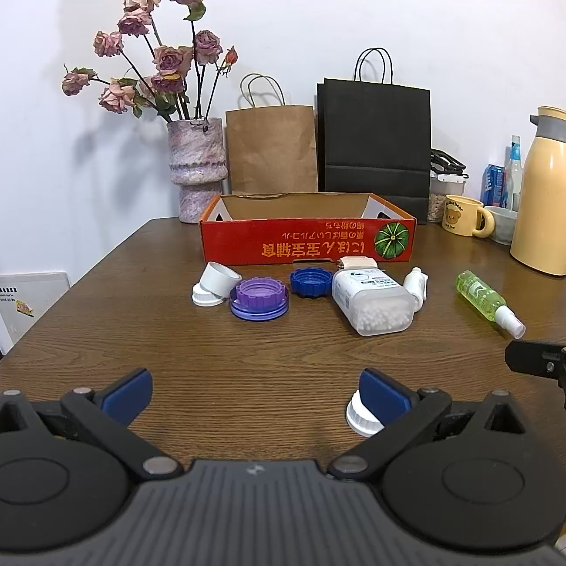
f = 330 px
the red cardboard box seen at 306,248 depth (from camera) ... 468 millimeters
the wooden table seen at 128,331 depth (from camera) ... 332 millimeters
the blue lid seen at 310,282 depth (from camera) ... 393 millimeters
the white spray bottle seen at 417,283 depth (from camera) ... 346 millimeters
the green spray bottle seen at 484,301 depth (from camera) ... 314 millimeters
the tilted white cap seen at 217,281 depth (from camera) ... 370 millimeters
